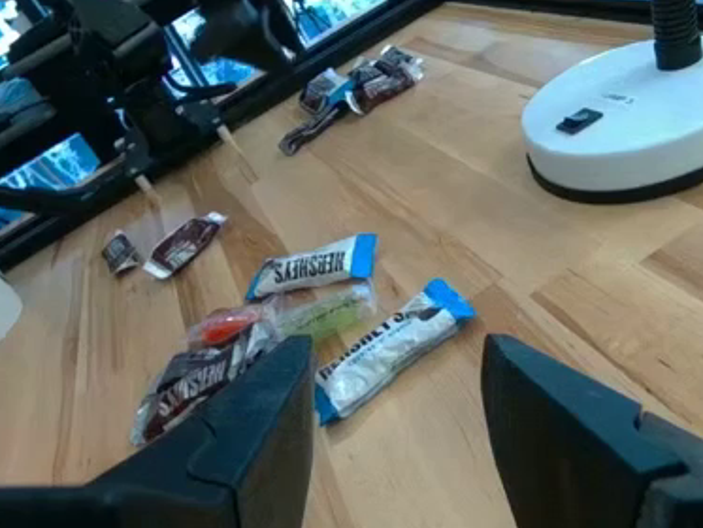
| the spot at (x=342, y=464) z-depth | 10.7 inches |
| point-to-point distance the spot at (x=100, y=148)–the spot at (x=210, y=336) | 34.9 inches |
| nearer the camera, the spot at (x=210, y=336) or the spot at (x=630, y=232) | The spot at (x=630, y=232) |
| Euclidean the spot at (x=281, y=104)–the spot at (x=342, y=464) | 20.4 inches |
